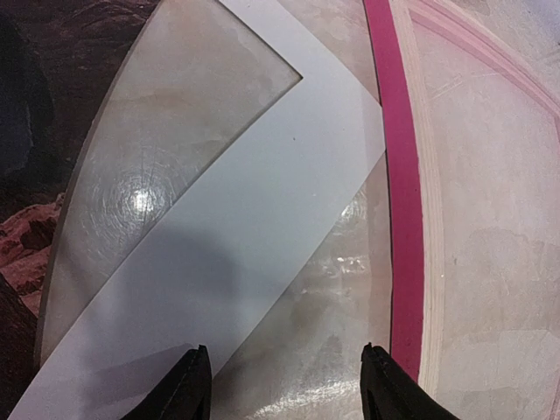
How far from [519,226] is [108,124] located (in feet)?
0.857

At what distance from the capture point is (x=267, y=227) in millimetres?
111

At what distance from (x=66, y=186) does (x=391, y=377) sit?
0.113 meters

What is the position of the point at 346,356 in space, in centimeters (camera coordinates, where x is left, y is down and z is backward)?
(-2.7, 6.1, -11.8)

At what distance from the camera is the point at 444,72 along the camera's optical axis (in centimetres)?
16.9

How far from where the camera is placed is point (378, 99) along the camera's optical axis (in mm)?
141

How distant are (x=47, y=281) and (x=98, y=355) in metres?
0.029

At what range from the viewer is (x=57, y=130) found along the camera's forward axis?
0.270ft

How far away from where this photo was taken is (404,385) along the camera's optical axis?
2.62 inches

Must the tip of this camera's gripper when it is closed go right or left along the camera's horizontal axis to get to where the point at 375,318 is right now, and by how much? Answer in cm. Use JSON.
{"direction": "right", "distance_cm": 4.0}

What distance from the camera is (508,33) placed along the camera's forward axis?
24.7cm

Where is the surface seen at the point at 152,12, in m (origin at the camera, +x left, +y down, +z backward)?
(0.052, -0.080, -0.100)

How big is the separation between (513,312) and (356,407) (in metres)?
0.149

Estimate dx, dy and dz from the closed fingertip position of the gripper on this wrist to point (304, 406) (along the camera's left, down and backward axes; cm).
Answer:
(-0.9, 2.9, -1.4)

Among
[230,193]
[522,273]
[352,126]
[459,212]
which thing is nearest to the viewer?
[230,193]

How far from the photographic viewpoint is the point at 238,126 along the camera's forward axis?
11.1 centimetres

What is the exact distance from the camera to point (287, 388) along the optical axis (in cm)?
10.7

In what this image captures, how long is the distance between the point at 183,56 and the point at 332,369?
0.455ft

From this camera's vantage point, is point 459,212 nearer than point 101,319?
No

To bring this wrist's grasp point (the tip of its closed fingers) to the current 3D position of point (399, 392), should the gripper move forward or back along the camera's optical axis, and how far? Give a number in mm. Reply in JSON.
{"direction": "back", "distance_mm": 31}

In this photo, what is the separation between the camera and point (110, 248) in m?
0.089

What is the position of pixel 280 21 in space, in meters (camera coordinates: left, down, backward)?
(0.000, -0.087, -0.125)

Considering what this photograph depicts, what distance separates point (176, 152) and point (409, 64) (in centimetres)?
11.2

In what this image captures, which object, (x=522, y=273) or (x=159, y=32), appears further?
(x=522, y=273)

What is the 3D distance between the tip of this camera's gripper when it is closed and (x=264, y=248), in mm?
41

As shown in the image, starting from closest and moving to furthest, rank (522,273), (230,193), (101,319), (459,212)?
(101,319)
(230,193)
(459,212)
(522,273)

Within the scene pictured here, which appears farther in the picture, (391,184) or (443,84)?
(443,84)
